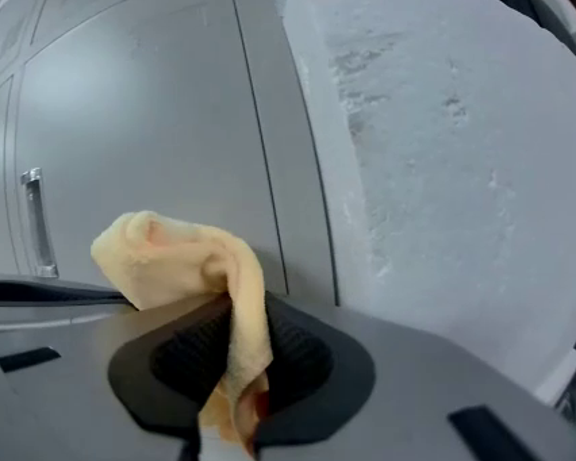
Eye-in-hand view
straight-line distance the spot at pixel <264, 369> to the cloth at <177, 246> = 6.0 centimeters
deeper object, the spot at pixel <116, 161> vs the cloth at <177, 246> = the spot at pixel <116, 161>
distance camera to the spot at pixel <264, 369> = 7.7 centimeters
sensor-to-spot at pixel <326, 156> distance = 11.4 centimeters
